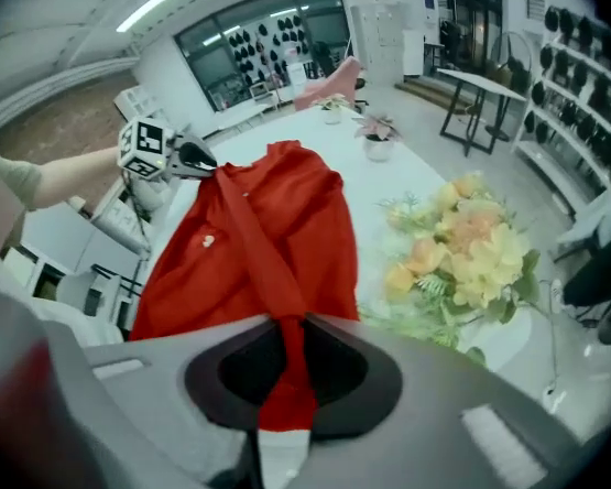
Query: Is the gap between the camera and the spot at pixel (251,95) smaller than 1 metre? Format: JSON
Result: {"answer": false}
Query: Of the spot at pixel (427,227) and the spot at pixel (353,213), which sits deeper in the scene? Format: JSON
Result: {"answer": "spot at pixel (353,213)"}
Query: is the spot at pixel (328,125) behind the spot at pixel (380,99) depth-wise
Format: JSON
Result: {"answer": false}
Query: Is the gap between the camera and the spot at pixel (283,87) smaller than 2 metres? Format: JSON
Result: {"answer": false}
